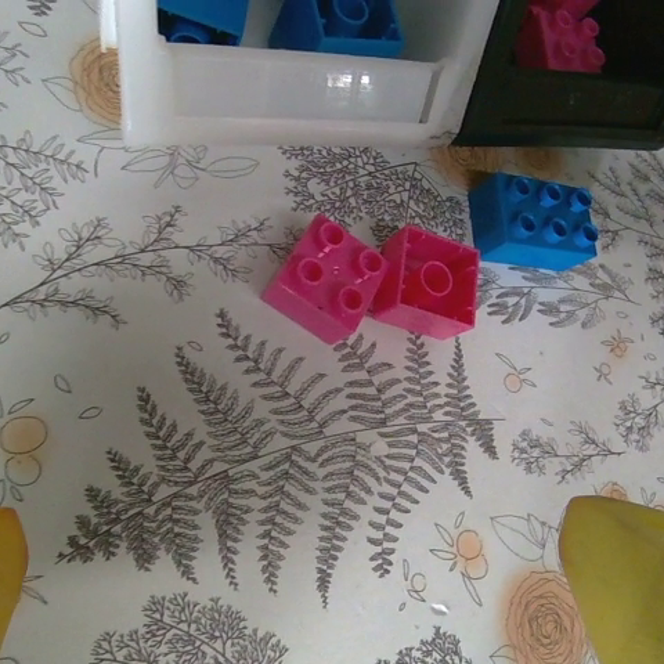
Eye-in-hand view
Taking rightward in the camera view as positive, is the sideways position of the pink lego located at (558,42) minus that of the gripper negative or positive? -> Positive
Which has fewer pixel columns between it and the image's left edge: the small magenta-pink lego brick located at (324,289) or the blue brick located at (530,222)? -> The small magenta-pink lego brick
